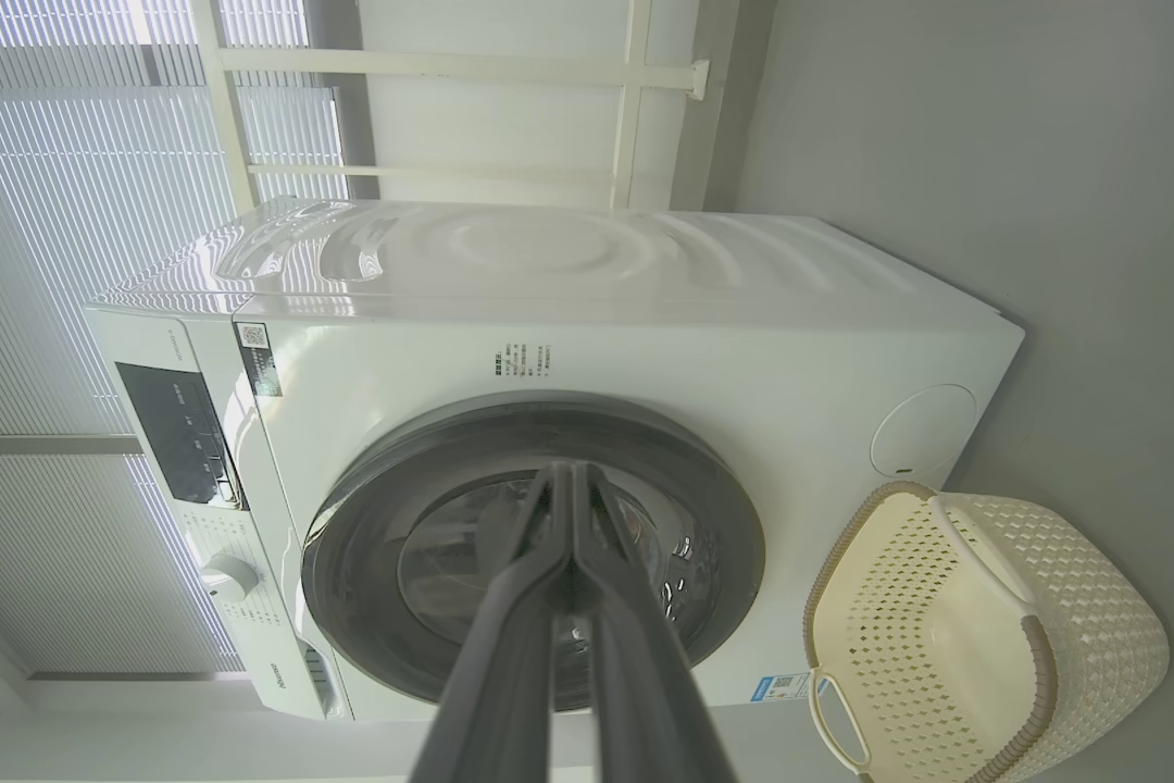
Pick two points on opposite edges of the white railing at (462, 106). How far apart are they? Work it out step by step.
True size ≈ 83.0 cm
Endpoints: (212, 106), (639, 106)
Apparent size = 639 - 212 = 427 px
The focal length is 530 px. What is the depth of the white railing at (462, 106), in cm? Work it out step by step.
Distance from the camera = focal length * true size / apparent size = 530 * 83.0 / 427 = 103.0 cm
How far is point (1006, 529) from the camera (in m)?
0.397
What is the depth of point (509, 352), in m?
0.431
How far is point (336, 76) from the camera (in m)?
1.033
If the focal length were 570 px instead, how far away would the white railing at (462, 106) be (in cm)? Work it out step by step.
Distance from the camera = focal length * true size / apparent size = 570 * 83.0 / 427 = 110.8 cm
